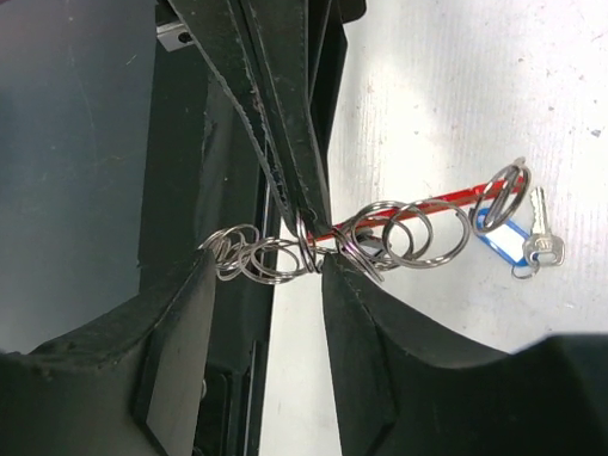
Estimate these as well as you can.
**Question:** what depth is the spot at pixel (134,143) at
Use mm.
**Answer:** 471 mm.

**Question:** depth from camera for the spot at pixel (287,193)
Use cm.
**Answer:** 13.5 cm.

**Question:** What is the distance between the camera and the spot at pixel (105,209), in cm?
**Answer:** 49.0 cm.

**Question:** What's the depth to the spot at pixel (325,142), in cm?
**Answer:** 15.6 cm.

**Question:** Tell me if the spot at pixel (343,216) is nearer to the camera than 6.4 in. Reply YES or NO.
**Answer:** NO.

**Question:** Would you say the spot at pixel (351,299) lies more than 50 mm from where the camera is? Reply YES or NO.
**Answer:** YES.

